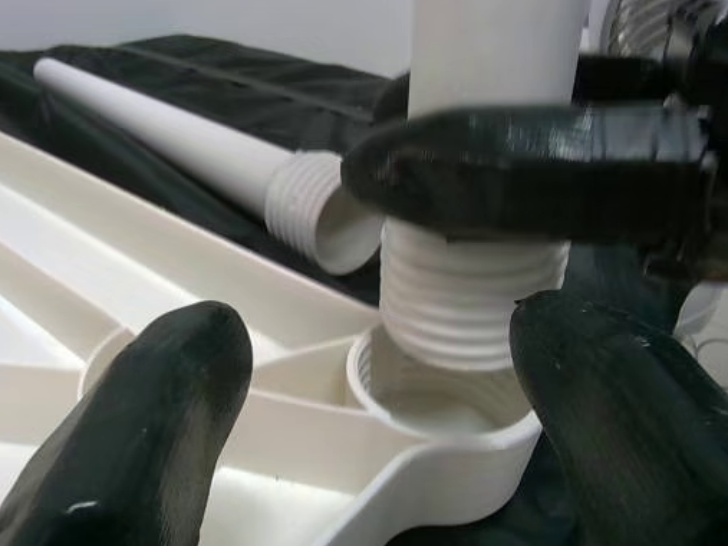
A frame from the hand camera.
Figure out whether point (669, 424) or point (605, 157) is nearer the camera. I'd say point (669, 424).
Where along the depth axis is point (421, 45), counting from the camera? Maybe 12.4 cm.
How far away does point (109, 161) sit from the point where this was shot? 32.9 cm, roughly.
